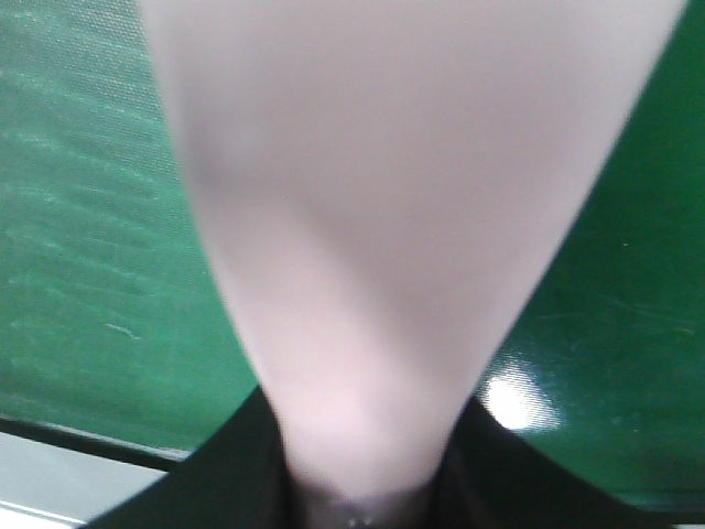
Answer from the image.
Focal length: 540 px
distance camera pixel (412, 64)
Report lengths in metres. Number only.
=> 0.078
Give the 3D distance separating pixel (210, 388) and pixel (335, 398). Report lengths in metres. Number only.
=> 0.155
Taking depth into account, what's the distance between pixel (412, 64) and pixel (500, 53), in metres? Number only.
=> 0.012
